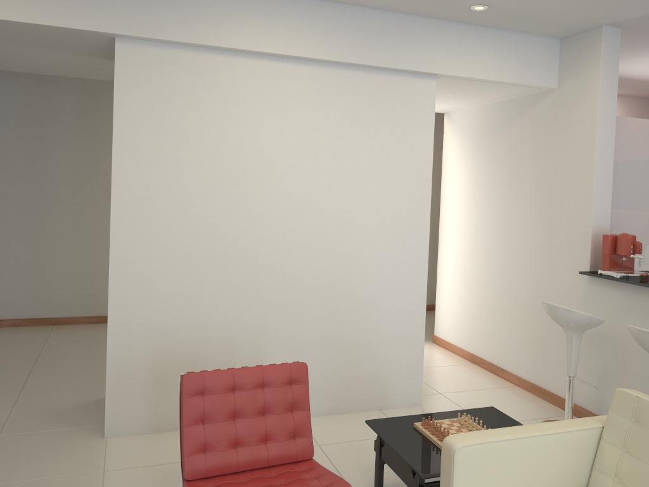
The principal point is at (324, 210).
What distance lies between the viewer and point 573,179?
475 cm

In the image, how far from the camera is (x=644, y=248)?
16.3ft

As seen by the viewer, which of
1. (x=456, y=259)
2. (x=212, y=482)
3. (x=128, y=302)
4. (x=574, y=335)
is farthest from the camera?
(x=456, y=259)

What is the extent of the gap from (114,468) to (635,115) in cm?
733

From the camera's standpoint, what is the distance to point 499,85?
4937mm

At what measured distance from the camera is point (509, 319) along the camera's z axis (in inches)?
216

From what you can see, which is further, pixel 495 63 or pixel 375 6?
pixel 495 63

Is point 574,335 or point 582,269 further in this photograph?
point 582,269

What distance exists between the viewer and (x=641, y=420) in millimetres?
2437

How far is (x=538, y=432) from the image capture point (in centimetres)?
248

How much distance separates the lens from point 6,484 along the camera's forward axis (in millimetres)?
3262

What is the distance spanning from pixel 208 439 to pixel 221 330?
53.0 inches

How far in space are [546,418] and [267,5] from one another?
12.8ft

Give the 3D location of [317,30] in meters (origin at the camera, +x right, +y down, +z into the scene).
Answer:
(-0.05, -1.34, 4.19)

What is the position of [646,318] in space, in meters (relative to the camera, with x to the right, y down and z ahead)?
(2.32, 0.78, 4.05)

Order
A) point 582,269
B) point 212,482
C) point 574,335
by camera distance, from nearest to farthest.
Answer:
point 212,482
point 574,335
point 582,269

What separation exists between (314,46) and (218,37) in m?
0.71

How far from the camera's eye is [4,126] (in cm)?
663

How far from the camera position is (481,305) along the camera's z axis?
591 cm

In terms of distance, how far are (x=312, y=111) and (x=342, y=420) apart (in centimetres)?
240

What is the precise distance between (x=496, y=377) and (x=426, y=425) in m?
2.63

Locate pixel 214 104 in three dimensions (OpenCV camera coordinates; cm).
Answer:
(-79, -76, 404)

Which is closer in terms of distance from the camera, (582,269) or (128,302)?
(128,302)
